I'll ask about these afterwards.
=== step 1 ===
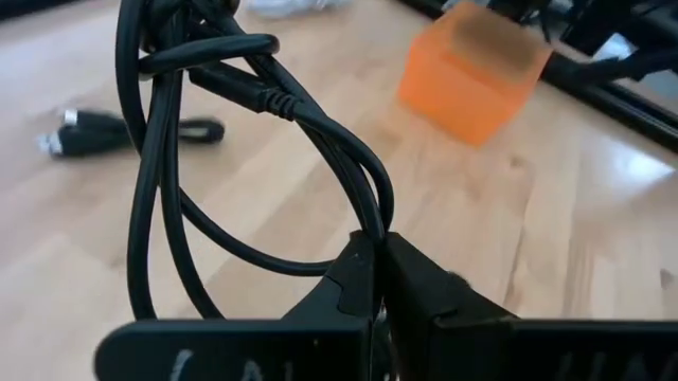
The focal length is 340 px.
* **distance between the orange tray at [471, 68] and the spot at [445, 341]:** 33 cm
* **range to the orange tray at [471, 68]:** 33 cm
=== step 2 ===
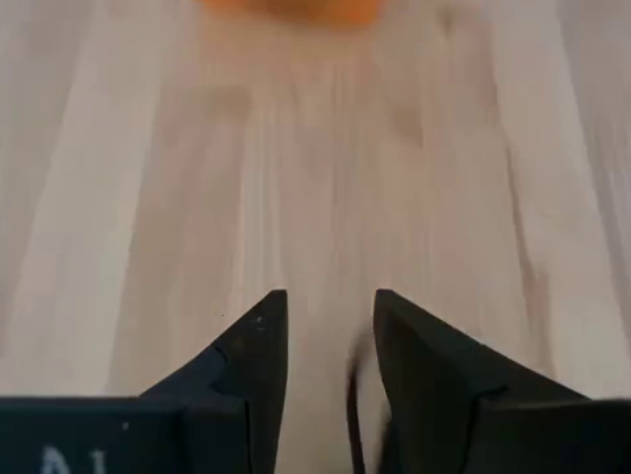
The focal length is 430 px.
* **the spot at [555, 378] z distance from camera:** 20 cm
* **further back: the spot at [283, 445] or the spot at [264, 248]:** the spot at [264, 248]
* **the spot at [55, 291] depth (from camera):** 18 cm
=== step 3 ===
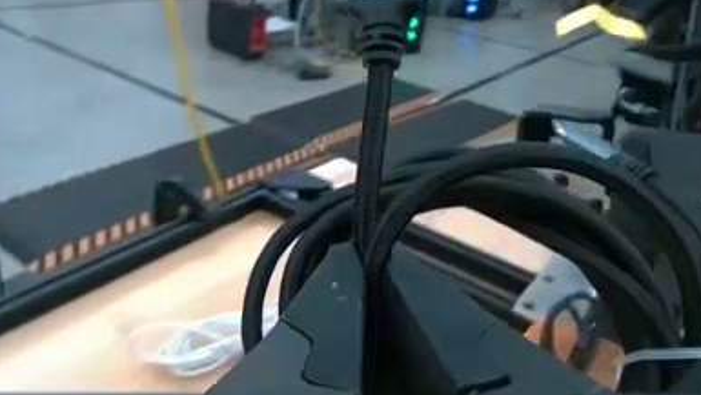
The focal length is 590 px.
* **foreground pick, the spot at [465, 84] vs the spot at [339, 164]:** the spot at [339, 164]
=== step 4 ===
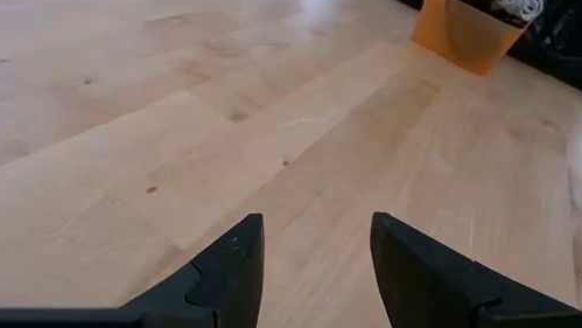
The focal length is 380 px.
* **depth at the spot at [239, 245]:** 8 cm
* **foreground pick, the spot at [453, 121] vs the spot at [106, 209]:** the spot at [106, 209]
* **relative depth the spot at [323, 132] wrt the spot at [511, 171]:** -5 cm
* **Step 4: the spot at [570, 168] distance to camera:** 37 cm
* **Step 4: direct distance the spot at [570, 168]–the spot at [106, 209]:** 41 cm
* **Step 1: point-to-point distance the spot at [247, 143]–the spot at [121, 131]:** 9 cm
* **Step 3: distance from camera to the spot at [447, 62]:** 447 cm
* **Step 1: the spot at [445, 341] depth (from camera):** 5 cm
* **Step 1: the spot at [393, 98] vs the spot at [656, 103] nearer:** the spot at [393, 98]
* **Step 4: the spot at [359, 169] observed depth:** 26 cm
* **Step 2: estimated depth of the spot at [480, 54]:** 26 cm
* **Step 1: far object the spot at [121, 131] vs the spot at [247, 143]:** the spot at [247, 143]
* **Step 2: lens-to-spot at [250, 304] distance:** 19 cm
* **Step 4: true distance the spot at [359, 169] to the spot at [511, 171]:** 16 cm
